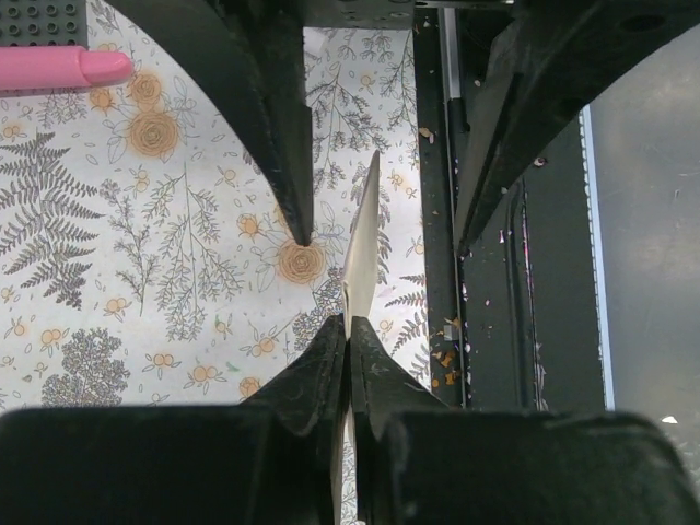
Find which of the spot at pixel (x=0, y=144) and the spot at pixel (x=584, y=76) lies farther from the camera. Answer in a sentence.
The spot at pixel (x=0, y=144) is deeper.
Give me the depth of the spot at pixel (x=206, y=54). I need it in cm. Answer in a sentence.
It's roughly 10.5 cm from the lens.
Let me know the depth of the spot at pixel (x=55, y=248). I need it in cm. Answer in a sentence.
Its depth is about 40.3 cm.
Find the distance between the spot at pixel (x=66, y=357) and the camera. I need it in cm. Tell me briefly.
Estimated at 39.5 cm.
